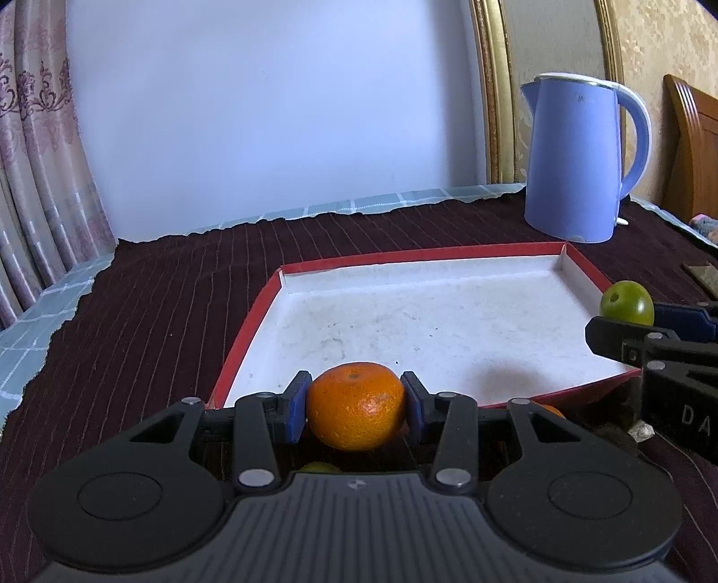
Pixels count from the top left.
(1) Judging from the image, how far is the spot at <170, 169> from the blue electric kettle near <579, 157>? No need to be exact.
Solution: 40in
(2) Q: distance between the spot at <486, 349> and the dark striped tablecloth near <171, 305>? No need to be exact.
Solution: 14in
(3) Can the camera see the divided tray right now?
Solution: no
(4) Locate an orange mandarin and estimate the distance from the camera (inches).
Solution: <357, 406>, 5in
(5) How far is the spot at <167, 207> located from the red-rimmed white tray near <431, 314>? No need to be exact.
Solution: 37in
